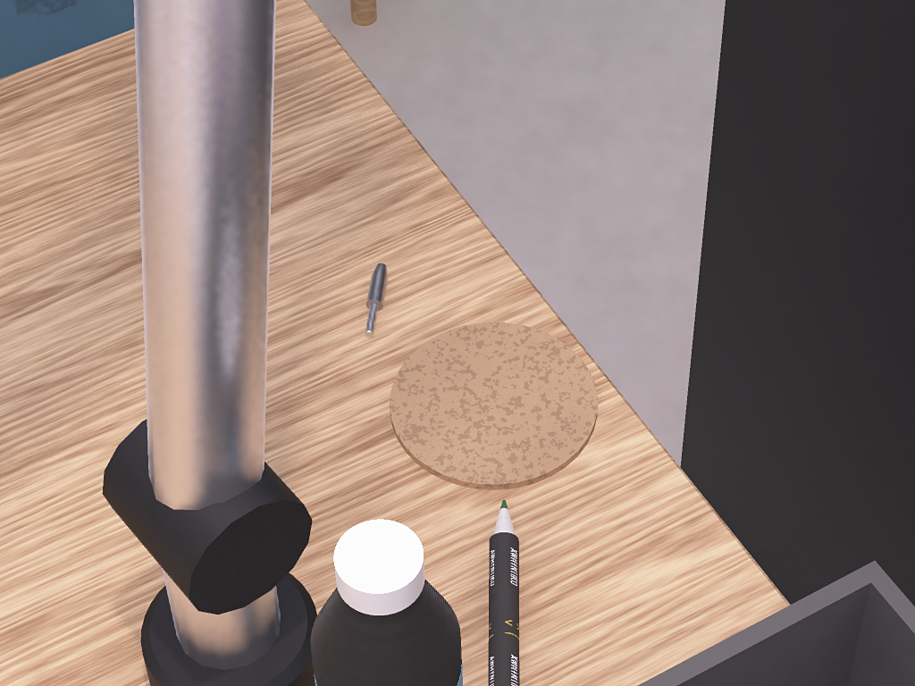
Input: Along the camera's optical axis, how much farther is the surface at (652, 210) than the coaster near (493, 405)?
[1] 1.135m
[2] 0.585m
[3] 0.301m
Output: [1]
Input: Along the camera's optical axis, how much farther is the surface at (768, 482) than the surface at (239, 601)?
[1] 0.858m
[2] 1.678m
[3] 3.285m
[4] 6.428m
Output: [1]
Input: Along the camera's optical axis, how much farther is the plug near (375, 296) than the surface at (165, 498)?
[1] 0.235m
[2] 0.126m
Output: [1]
Input: Along the camera's optical axis, how much farther is the surface at (658, 175) than the surface at (450, 263)?
[1] 1.104m
[2] 1.981m
Output: [1]
Input: How far does the camera sit from the surface at (326, 631)?
[1] 1.434m
[2] 0.383m
[3] 0.741m
Output: [3]
Input: Report the point-to-point distance between the surface at (165, 498) and the surface at (768, 482).
[1] 0.587m
[2] 0.948m
Output: [2]
Input: Based on this photo, what's the distance between the plug near (375, 296) and the coaster near (493, 405)?
[1] 0.337m
[2] 0.084m
[3] 0.168m
[4] 0.042m
Output: [2]
